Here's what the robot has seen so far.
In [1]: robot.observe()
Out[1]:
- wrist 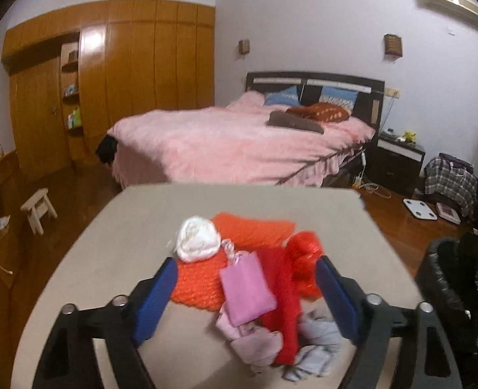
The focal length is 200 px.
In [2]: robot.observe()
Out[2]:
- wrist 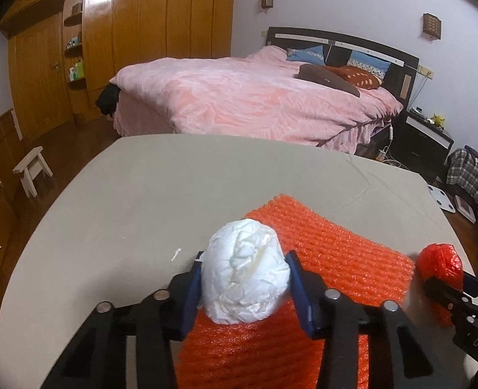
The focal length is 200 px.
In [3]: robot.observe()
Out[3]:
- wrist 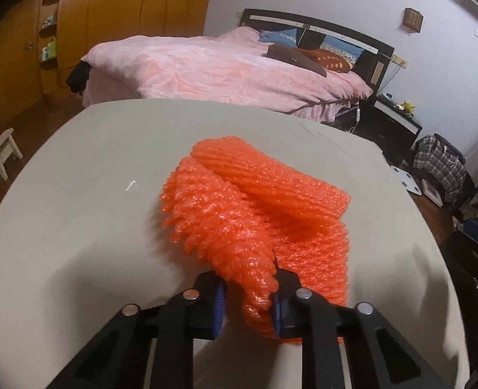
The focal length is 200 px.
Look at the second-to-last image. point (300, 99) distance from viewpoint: 53.8 cm.
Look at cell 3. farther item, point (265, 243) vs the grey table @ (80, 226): The grey table @ (80, 226).
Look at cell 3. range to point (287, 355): 8.9 cm.
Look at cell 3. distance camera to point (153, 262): 12.1 cm.
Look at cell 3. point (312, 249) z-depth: 11.9 cm.
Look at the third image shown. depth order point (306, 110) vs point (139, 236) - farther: Point (306, 110).
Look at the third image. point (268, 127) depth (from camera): 27.4 cm.
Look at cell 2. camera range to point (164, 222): 17.3 cm.
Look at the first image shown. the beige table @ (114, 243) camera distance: 29.2 cm.
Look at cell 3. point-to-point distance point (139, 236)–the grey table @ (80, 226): 5.7 cm.
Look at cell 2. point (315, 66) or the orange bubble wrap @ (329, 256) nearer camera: The orange bubble wrap @ (329, 256).
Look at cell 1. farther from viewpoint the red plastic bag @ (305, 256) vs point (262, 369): The red plastic bag @ (305, 256).
